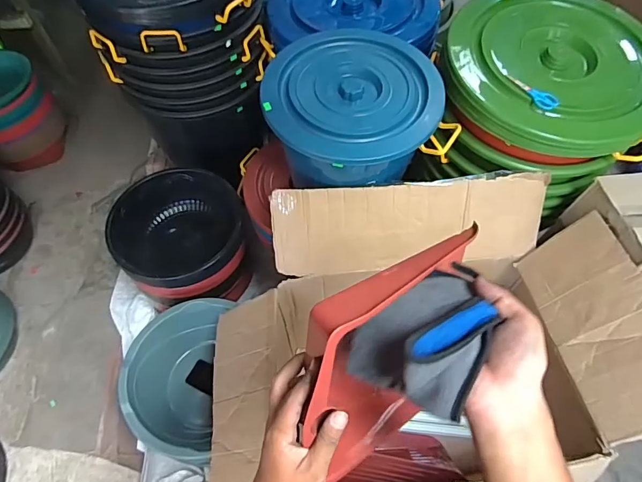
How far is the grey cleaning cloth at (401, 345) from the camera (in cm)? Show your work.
Edges: (464, 278), (414, 403)
True span: about 12.3 cm
Span in the image = sqrt((464 - 414)^2 + (403 - 278)^2) = 135 px
Focal length: about 420 px
Depth = focal length * true span / span in the image = 420 * 12.3 / 135 = 38.3 cm
